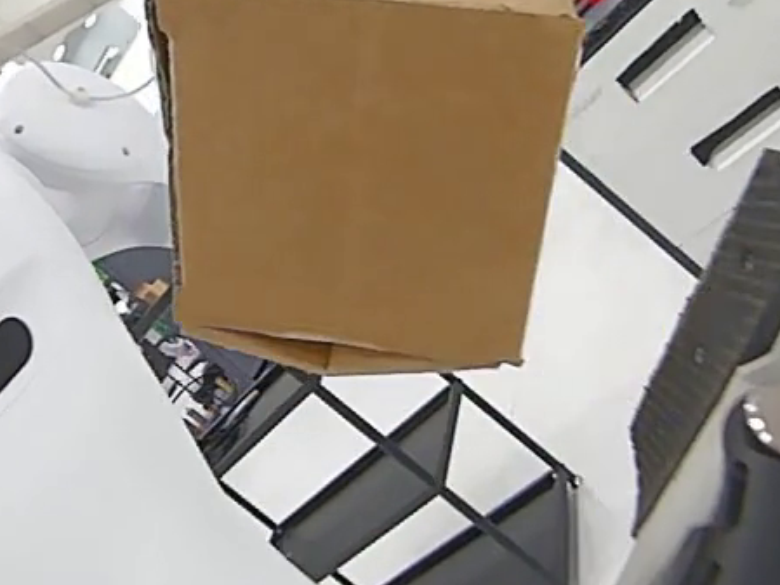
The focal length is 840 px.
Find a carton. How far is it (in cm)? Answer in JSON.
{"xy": [362, 141], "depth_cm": 16.2}
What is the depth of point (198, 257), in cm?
18.1
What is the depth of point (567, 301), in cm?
294.8
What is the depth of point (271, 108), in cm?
16.2
